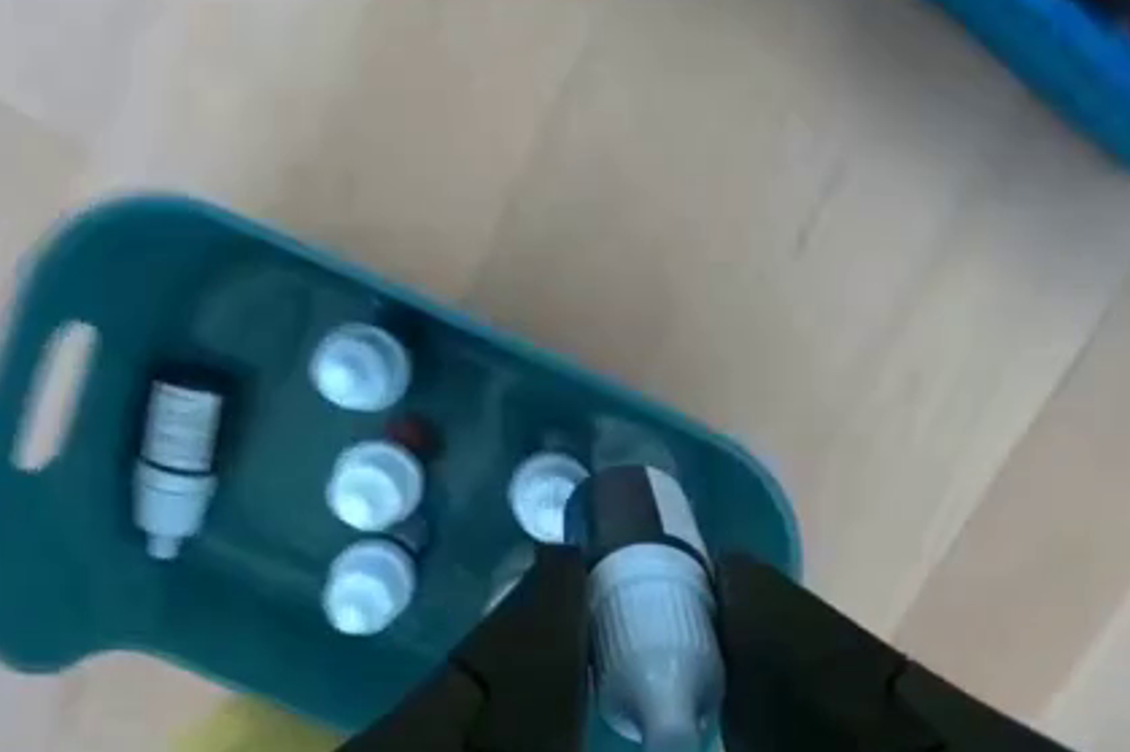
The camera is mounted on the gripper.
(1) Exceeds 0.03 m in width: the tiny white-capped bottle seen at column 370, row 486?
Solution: no
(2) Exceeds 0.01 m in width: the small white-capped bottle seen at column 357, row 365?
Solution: yes
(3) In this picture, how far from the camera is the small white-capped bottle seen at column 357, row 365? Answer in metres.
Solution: 0.175 m
